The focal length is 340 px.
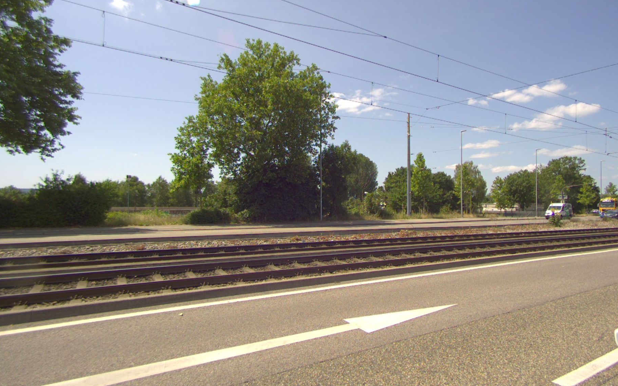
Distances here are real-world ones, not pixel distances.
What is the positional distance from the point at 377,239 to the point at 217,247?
6.61 m

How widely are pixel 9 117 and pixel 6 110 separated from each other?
5.47 metres

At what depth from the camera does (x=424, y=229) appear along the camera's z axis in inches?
699

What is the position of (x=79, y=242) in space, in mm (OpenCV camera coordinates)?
(-7061, 1461, 10206)

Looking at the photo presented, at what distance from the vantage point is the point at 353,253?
10098 millimetres

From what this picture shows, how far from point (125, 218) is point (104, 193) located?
2052 mm

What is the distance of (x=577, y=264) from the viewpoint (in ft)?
26.5

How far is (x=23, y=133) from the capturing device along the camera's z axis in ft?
70.1

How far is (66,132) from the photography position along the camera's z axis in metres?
20.9

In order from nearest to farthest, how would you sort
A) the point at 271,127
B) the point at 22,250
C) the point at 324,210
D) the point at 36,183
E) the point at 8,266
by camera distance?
the point at 8,266, the point at 22,250, the point at 36,183, the point at 271,127, the point at 324,210

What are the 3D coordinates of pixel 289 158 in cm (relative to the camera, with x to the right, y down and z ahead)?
(-172, -285, 2914)

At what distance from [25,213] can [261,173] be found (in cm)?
1553

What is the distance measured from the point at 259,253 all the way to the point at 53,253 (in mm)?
5393

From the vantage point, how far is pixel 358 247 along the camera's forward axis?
10930 mm

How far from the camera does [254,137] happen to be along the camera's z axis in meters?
24.8

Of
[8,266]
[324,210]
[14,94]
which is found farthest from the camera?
[324,210]

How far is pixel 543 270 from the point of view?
7.35 metres

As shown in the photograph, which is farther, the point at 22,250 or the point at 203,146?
the point at 203,146

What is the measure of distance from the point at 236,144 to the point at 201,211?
19.2ft

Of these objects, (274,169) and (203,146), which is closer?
(203,146)

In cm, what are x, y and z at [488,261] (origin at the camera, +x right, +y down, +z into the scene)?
(440, 160, 824)

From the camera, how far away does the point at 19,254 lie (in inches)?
330

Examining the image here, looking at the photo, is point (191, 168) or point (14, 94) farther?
point (191, 168)
